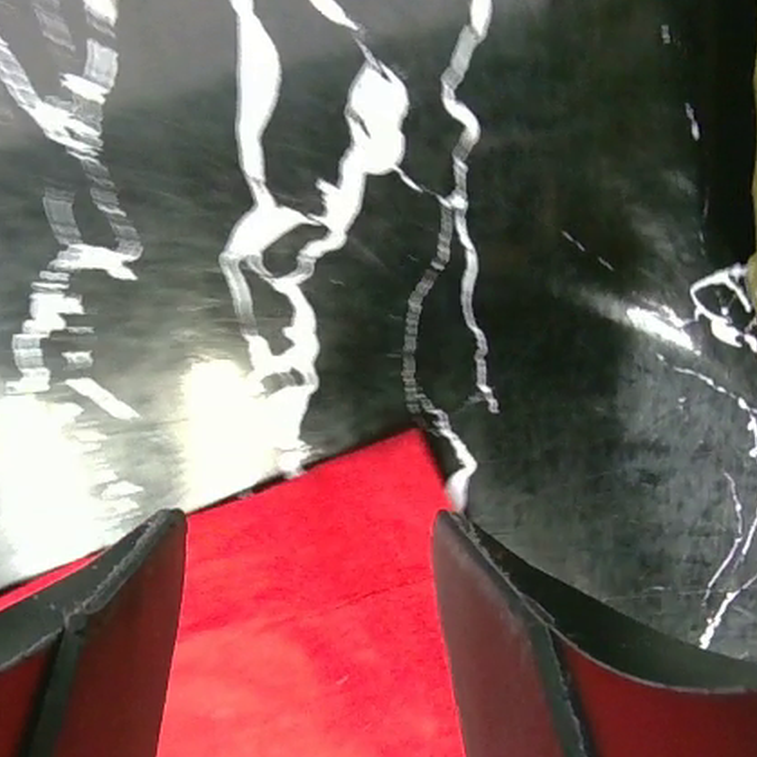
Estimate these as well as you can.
Prompt: does the red cloth located at column 309, row 745 fall within 200 millimeters of gripper tips
Response: Yes

